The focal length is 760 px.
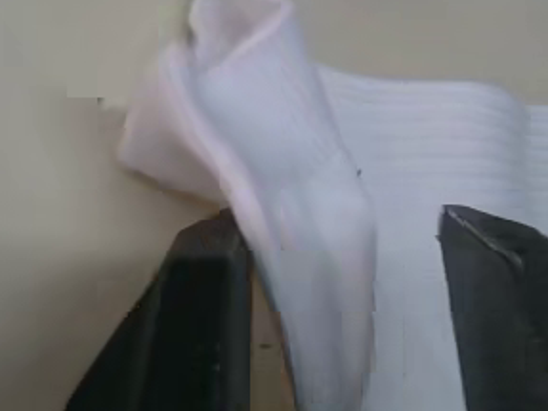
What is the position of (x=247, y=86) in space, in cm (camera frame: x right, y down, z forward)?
(-0.4, -1.7, 11.0)

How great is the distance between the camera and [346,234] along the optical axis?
0.107 m

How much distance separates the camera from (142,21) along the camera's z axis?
0.123m

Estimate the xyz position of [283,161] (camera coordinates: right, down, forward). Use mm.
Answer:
(1, -6, 107)

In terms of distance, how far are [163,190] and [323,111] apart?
2.7 cm

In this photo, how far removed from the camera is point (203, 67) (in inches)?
4.38

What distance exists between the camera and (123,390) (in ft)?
0.218

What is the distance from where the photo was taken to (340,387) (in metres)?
0.098

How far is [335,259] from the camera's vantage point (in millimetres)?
104

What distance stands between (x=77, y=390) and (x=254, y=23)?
69 mm

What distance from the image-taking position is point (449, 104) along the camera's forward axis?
0.159 meters

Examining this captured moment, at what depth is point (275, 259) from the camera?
3.70 inches

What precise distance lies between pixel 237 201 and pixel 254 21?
3.8cm

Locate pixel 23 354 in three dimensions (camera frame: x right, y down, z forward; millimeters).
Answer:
(-29, 17, 88)

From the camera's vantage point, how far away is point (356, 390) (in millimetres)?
101
